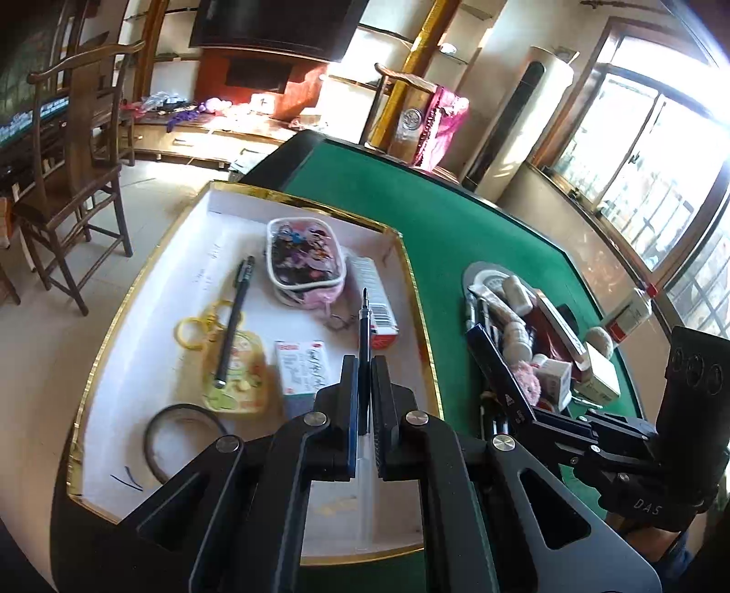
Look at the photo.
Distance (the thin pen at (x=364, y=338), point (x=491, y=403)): 20cm
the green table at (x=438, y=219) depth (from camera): 50cm
